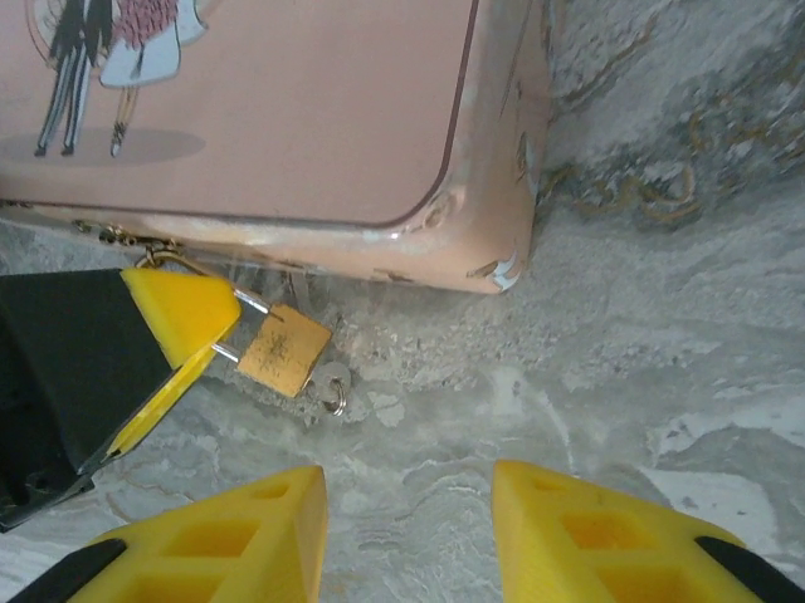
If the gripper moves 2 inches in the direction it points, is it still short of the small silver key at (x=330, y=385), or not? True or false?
True

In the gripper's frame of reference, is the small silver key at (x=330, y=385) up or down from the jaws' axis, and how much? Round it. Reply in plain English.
It's 2 inches down.

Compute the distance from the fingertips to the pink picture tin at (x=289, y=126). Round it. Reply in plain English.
Distance is 3 inches.

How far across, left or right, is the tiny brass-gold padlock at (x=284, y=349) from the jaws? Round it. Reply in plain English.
About 2 inches left, I think.

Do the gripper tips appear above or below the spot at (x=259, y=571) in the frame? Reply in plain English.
The gripper tips appear above the spot at (x=259, y=571) in the frame.

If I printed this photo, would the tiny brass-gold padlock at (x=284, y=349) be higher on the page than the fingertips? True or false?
True.

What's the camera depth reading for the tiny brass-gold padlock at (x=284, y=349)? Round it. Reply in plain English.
About 7 inches from the camera.

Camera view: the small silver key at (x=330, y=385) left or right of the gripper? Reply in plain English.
Looks like left.

